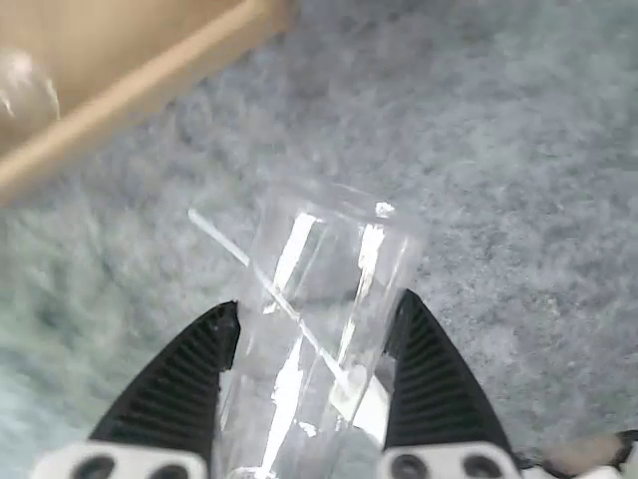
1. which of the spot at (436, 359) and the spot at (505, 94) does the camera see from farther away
The spot at (505, 94)
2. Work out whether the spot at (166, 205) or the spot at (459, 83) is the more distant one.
The spot at (166, 205)
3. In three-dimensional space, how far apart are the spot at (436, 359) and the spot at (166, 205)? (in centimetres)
Roughly 14.5 centimeters
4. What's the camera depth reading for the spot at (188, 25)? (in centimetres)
Roughly 17.4 centimeters
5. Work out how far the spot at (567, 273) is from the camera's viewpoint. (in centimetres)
Roughly 19.1 centimeters
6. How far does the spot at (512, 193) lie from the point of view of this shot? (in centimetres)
Roughly 18.1 centimeters
